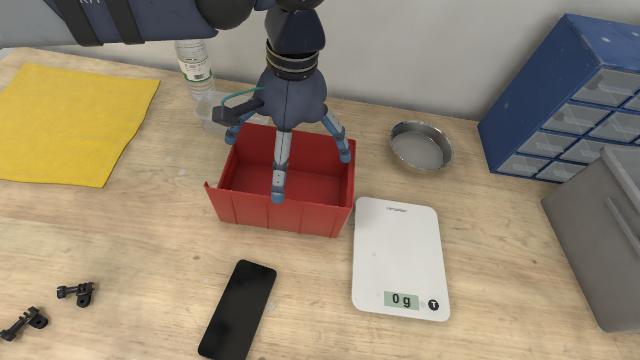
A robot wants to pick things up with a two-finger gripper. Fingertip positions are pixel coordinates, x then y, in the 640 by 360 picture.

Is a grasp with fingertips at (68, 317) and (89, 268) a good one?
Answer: No

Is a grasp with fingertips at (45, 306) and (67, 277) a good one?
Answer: No

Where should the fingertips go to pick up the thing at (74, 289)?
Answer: [[52, 289], [102, 297]]

